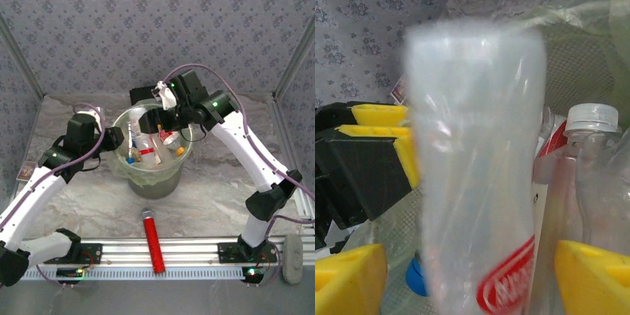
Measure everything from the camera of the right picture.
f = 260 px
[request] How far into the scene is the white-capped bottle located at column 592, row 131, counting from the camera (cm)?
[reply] It's about 15.4 cm away.
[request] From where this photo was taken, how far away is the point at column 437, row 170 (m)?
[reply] Roughly 0.085 m from the viewpoint.
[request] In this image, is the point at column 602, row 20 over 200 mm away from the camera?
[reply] Nope.
